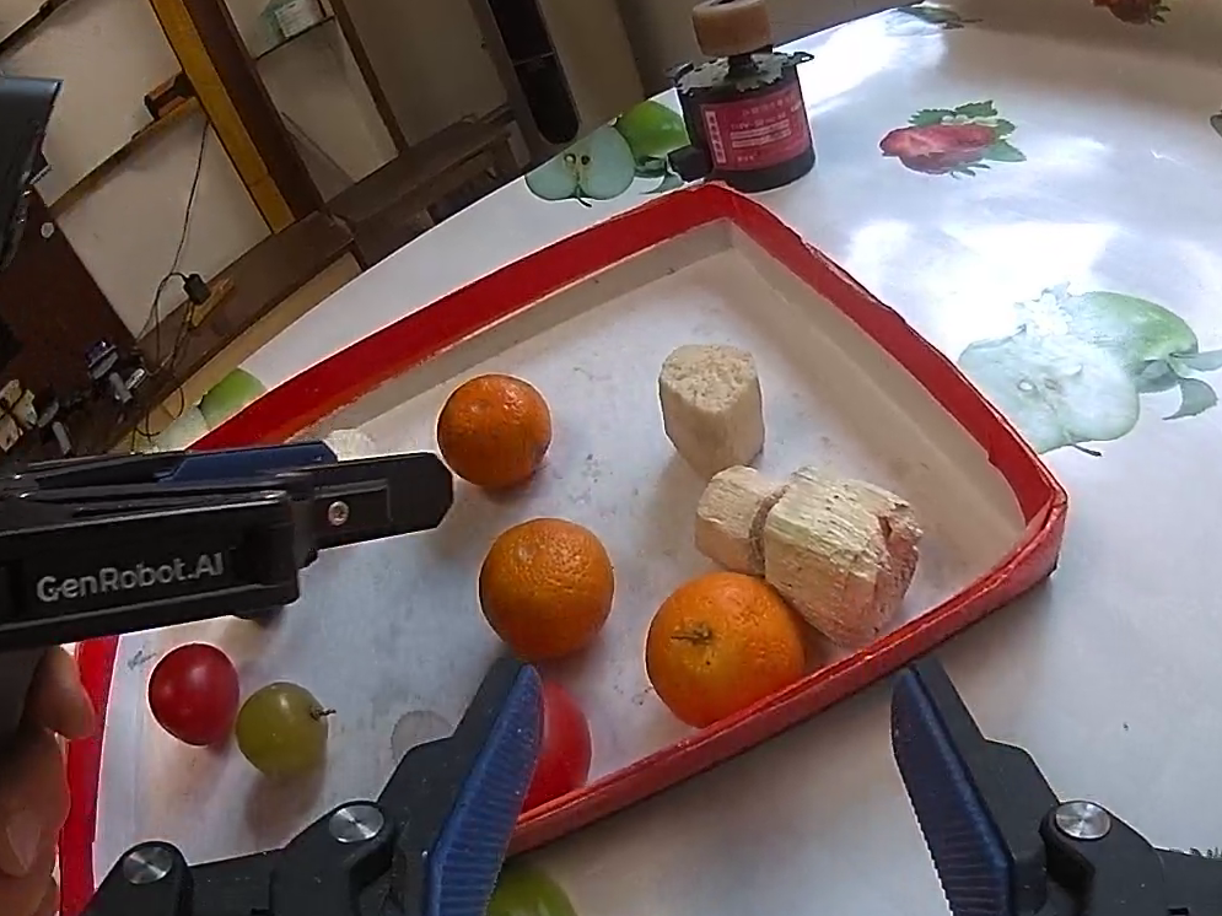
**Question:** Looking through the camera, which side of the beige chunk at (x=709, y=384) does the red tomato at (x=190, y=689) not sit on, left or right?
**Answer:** right

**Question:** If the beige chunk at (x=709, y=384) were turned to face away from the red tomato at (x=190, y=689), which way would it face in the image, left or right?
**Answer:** right

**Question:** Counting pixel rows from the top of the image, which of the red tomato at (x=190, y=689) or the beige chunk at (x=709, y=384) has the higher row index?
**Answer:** the red tomato

